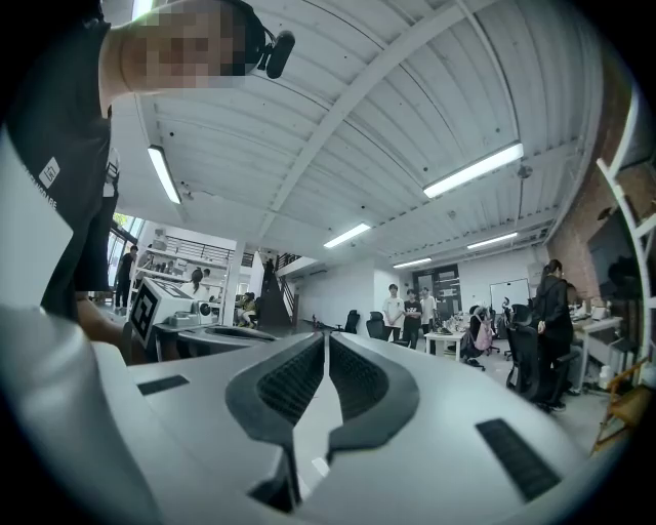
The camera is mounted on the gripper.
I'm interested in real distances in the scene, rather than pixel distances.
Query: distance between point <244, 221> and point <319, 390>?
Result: 353 cm
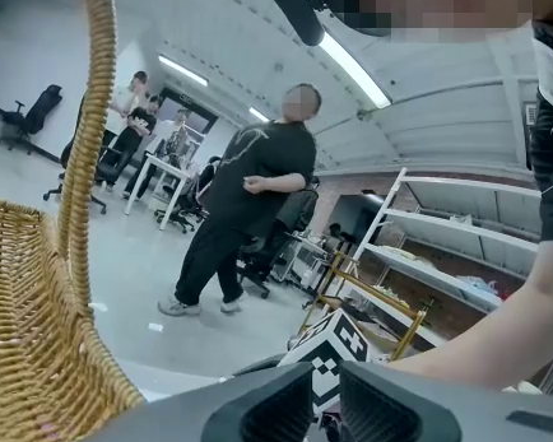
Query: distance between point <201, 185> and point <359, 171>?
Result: 284 cm
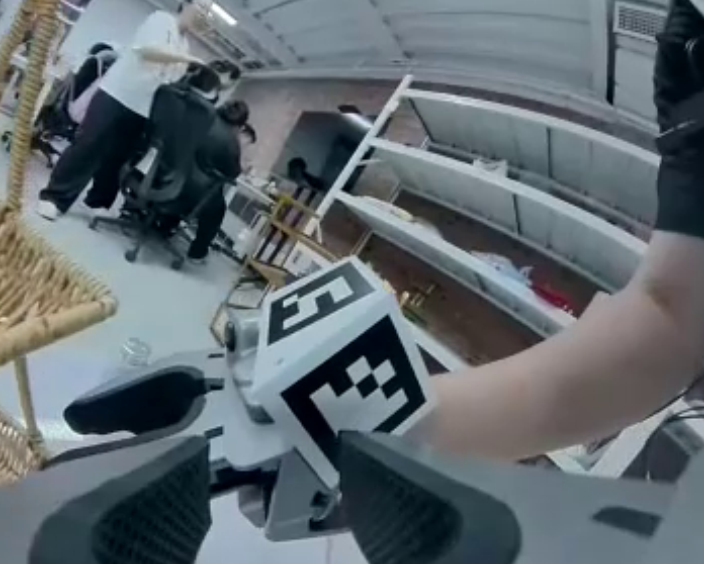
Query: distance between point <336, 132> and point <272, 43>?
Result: 265 cm
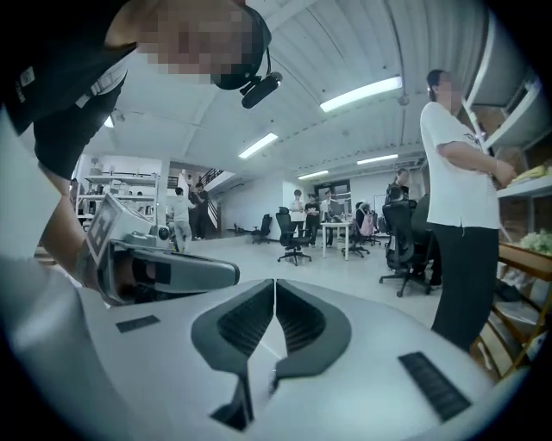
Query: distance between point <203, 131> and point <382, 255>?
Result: 491 cm
